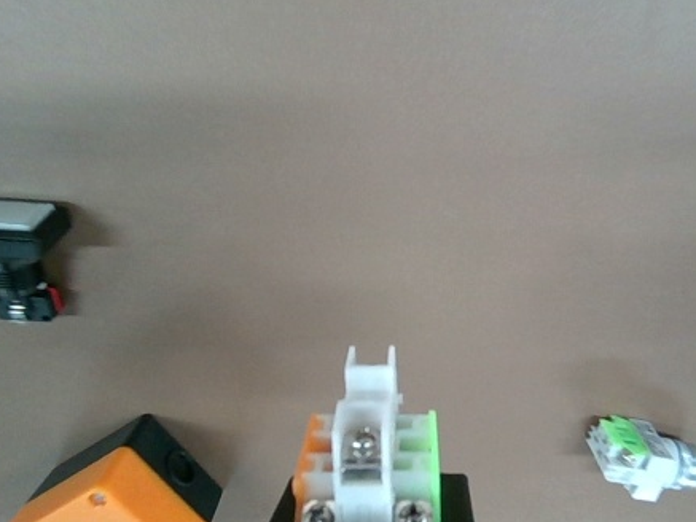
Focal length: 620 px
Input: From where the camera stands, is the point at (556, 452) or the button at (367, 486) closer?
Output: The button at (367, 486)
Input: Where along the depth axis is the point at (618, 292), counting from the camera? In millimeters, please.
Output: 319 mm
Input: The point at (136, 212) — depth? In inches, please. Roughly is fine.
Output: 13 in
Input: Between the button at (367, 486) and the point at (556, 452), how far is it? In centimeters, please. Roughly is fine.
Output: 28 cm
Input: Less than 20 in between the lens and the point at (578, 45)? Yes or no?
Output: Yes
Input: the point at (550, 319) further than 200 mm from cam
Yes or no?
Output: Yes
